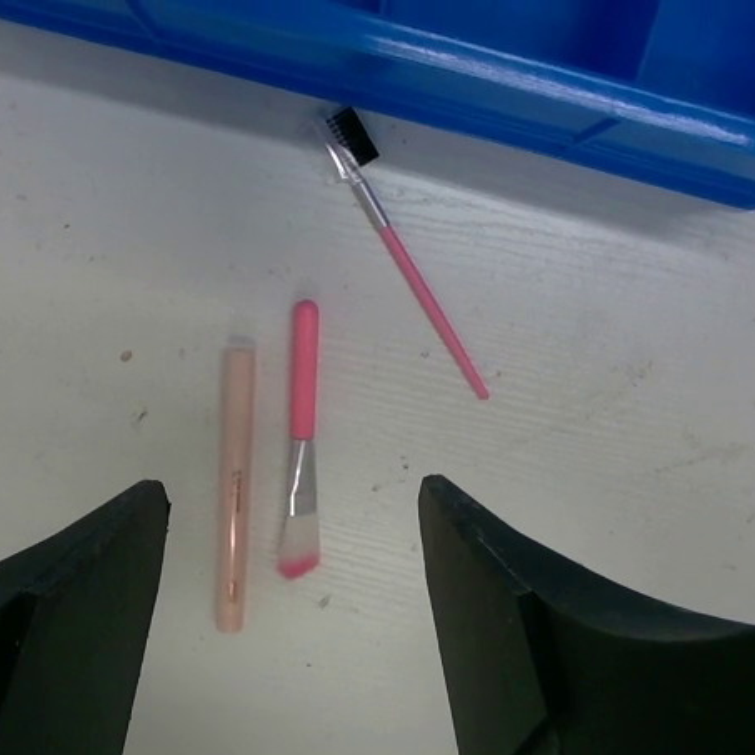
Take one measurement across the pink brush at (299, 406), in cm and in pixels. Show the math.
Real span ≈ 12.4 cm
Endpoints: (299, 304), (299, 577)
Span in pixels = 577 - 304 = 273 px
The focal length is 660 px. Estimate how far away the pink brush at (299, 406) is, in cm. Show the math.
Distance from the camera = focal length · real span / span in pixels = 660 · 12.4 / 273 = 30.0 cm
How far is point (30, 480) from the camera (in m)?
0.30
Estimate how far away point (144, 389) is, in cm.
28.9
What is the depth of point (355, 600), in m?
0.31
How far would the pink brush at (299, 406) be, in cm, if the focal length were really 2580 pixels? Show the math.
Distance from the camera = focal length · real span / span in pixels = 2580 · 12.4 / 273 = 117.2 cm
